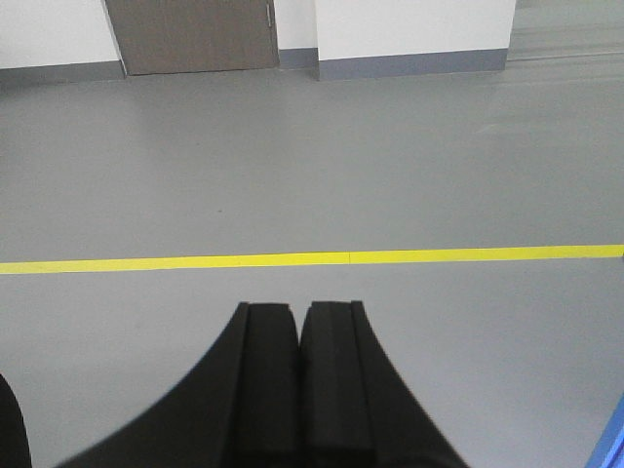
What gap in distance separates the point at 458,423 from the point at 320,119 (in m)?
1.507

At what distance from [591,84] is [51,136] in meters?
2.539

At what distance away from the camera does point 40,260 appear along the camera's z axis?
1554 millimetres

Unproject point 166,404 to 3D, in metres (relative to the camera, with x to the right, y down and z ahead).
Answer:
(-0.025, 0.036, 0.091)

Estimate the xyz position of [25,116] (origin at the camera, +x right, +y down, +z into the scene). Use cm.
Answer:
(-145.3, -50.9, 256.9)

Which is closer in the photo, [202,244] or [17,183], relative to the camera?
[202,244]

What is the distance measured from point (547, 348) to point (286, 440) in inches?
47.39

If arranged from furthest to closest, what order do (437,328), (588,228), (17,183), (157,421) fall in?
(17,183) → (588,228) → (437,328) → (157,421)

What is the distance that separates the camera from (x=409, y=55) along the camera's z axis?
2462 mm

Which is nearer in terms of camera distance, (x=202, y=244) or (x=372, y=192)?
(x=202, y=244)

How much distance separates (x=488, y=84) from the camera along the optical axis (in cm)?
233.8

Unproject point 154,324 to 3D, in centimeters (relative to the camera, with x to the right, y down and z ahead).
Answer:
(-39.0, 29.7, 128.9)

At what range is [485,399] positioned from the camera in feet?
3.367

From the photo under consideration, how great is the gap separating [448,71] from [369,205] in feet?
4.040

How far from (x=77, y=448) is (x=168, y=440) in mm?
1129

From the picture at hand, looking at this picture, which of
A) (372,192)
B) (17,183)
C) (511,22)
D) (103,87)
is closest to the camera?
(372,192)

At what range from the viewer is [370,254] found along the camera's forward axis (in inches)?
56.33

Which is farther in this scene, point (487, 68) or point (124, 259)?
point (487, 68)

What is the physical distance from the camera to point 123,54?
2846mm

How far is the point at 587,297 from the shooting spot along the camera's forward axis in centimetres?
122.1

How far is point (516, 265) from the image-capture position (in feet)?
4.383

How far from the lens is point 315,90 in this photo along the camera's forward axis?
2.483m

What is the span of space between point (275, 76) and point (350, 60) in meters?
0.444
